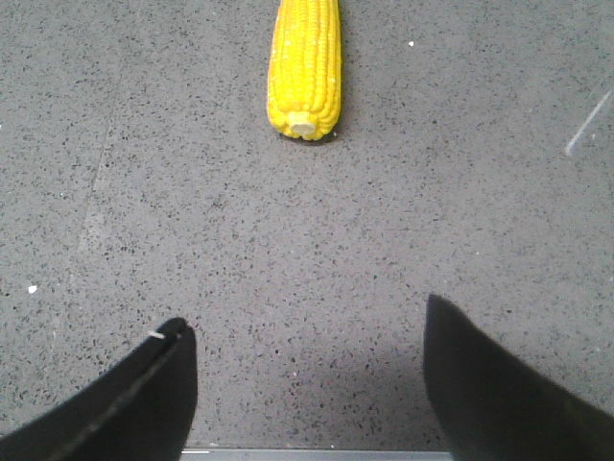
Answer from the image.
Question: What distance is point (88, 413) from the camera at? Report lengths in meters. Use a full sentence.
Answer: In camera coordinates, point (88, 413) has a depth of 0.07 meters.

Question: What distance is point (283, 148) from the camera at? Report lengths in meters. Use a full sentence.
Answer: In camera coordinates, point (283, 148) has a depth of 0.34 meters.

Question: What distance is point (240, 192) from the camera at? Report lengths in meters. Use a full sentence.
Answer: In camera coordinates, point (240, 192) has a depth of 0.32 meters.

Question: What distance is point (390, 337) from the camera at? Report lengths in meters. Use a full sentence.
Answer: In camera coordinates, point (390, 337) has a depth of 0.27 meters.

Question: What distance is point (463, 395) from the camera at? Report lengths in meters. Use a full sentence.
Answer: In camera coordinates, point (463, 395) has a depth of 0.09 meters.

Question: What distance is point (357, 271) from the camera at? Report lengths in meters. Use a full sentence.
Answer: In camera coordinates, point (357, 271) has a depth of 0.29 meters.

